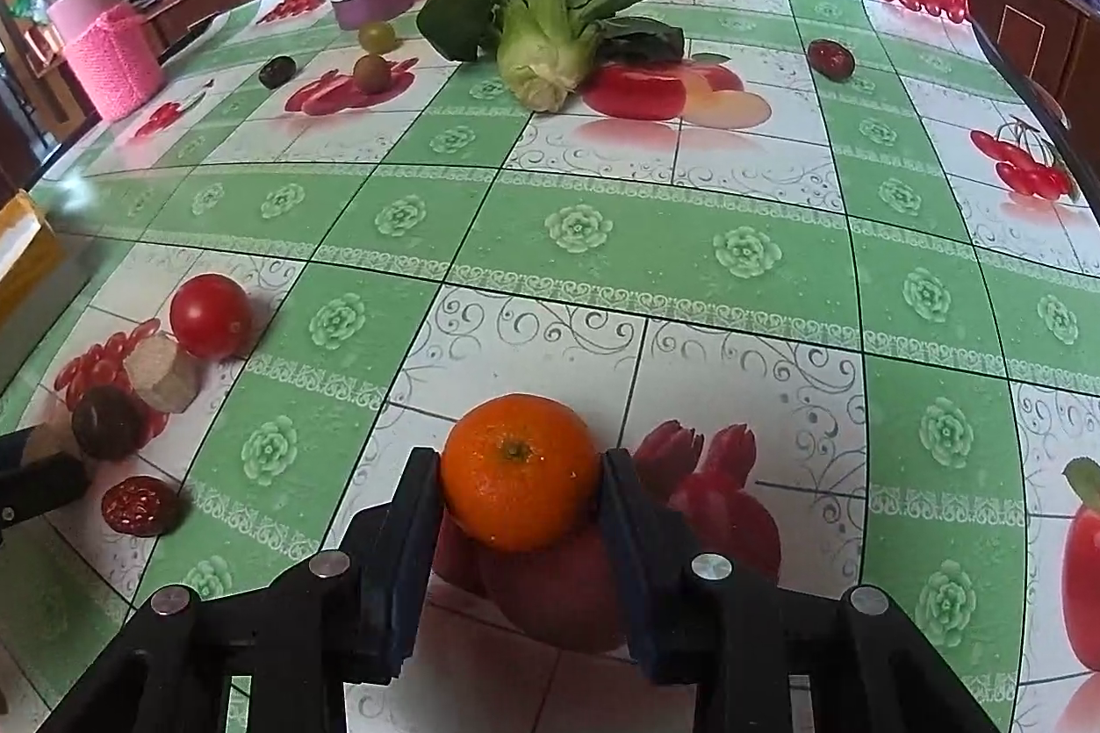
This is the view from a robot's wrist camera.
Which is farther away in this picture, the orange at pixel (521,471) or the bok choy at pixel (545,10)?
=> The bok choy
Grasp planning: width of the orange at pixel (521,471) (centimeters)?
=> Around 3 centimeters
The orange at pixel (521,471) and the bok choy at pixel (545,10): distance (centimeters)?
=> Around 21 centimeters
